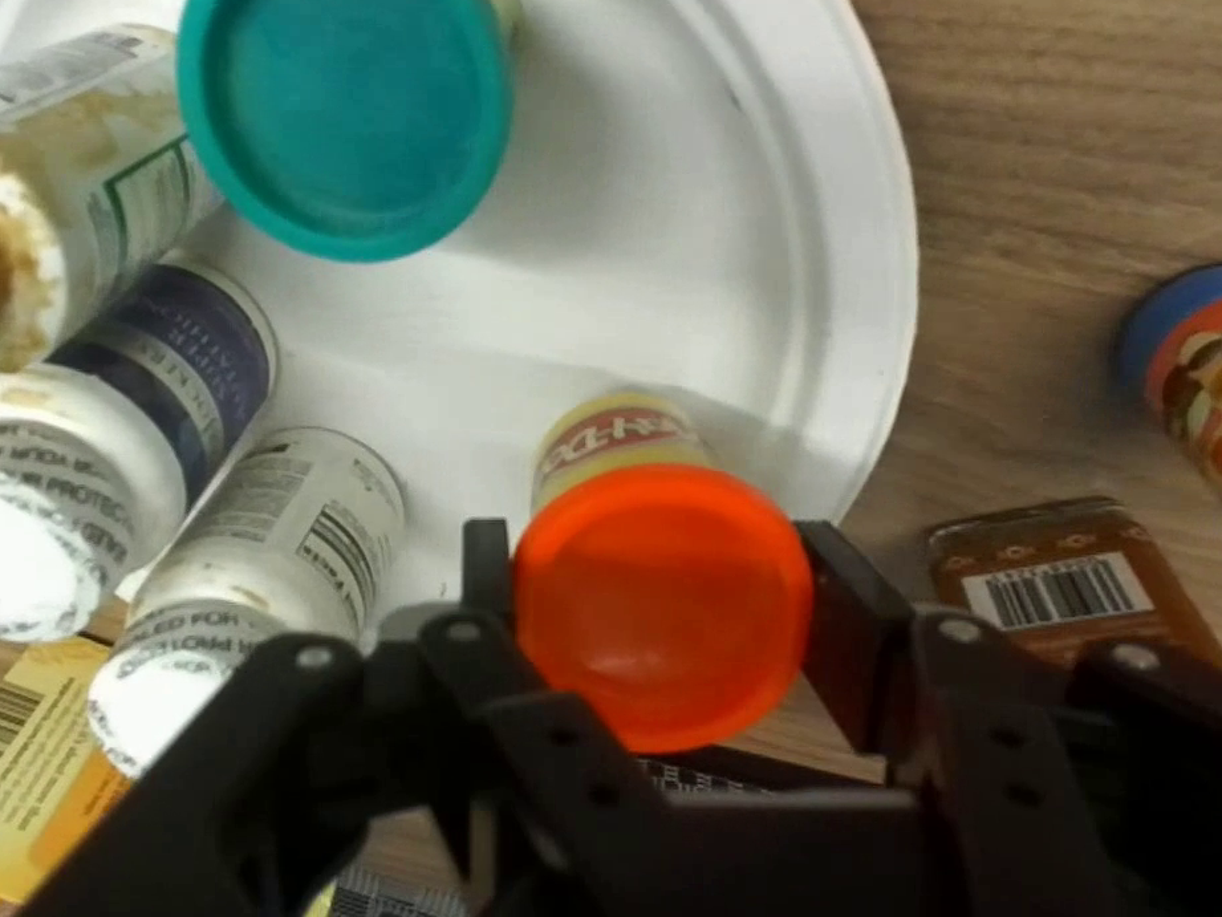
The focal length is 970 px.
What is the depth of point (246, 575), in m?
0.19
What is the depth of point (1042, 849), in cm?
8.0
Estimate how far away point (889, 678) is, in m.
0.13
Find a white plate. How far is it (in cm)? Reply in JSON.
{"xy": [682, 226], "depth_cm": 19.8}
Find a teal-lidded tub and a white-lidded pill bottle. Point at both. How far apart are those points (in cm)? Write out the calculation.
Teal-lidded tub: pixel (345, 109), depth ~ 14.9 cm
White-lidded pill bottle: pixel (32, 215), depth ~ 13.9 cm
Offset in the image plane ~ 4.7 cm
Depth offset = 14.9 - 13.9 = 1.0 cm
Total distance = sqrt(offset in the image plane**2 + depth offset**2) = sqrt(4.7**2 + 1.0**2) = 4.8 cm
